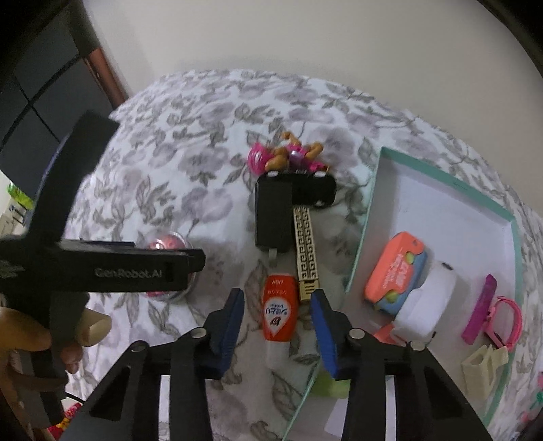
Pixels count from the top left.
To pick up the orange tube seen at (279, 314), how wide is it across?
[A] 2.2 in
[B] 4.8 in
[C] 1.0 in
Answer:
C
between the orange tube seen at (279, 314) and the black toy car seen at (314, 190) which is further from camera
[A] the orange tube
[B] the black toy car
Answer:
B
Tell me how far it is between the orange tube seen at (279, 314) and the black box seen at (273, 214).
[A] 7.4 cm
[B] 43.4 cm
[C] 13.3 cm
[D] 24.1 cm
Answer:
A
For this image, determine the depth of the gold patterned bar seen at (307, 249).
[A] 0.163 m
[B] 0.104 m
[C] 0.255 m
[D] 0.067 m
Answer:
A
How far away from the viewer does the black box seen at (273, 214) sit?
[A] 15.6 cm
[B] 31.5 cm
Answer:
A
